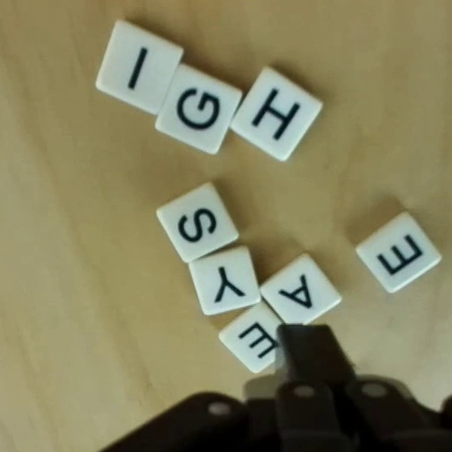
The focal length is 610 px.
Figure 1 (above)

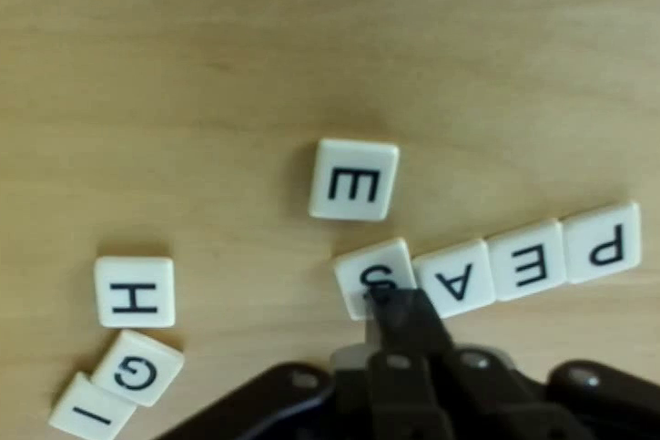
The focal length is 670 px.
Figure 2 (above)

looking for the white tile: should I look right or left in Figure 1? Left
